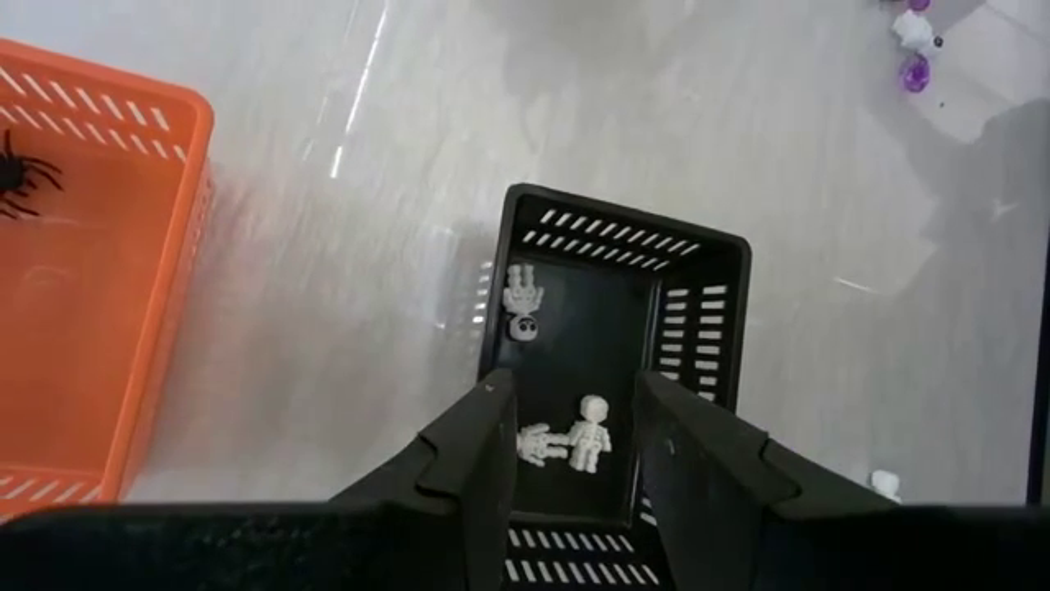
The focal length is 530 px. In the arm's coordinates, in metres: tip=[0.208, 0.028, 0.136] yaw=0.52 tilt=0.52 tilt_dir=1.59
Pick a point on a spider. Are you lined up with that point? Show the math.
Spider: at (30, 164)
Where the gripper would land: (469, 372)
Error right in the picture ≈ -0.171 m
Error up in the picture ≈ 0.080 m
Picture right, in the arm's axes = (cos(yaw), sin(yaw)) = (cos(0.52), sin(0.52)) = (0.868, 0.497)
Picture up, in the arm's axes = (-sin(yaw), cos(yaw)) = (-0.497, 0.868)
Move = error right × picture right + error up × picture up = -0.171 × (0.868, 0.497) + 0.080 × (-0.497, 0.868) = (-0.188, -0.016) m
Goal = tip + move = (0.208, 0.028) + (-0.188, -0.016) = (0.020, 0.012) m
Distance to move = √((-0.188)² + (-0.016)²) = 0.189 m
Lined up (within 0.02 m)? 0.189 ≥ 0.02, so no
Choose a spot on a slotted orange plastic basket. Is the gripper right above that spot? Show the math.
Slotted orange plastic basket: at (95, 260)
Where the gripper would land: (469, 372)
Error right in the picture ≈ -0.149 m
Error up in the picture ≈ 0.045 m
Picture right, in the arm's axes = (cos(yaw), sin(yaw)) = (cos(0.52), sin(0.52)) = (0.868, 0.497)
Picture up, in the arm's axes = (-sin(yaw), cos(yaw)) = (-0.497, 0.868)
Move = error right × picture right + error up × picture up = -0.149 × (0.868, 0.497) + 0.045 × (-0.497, 0.868) = (-0.152, -0.035) m
Goal = tip + move = (0.208, 0.028) + (-0.152, -0.035) = (0.056, -0.007) m
Distance to move = √((-0.152)² + (-0.035)²) = 0.156 m
Lined up (within 0.02 m)? 0.156 ≥ 0.02, so no
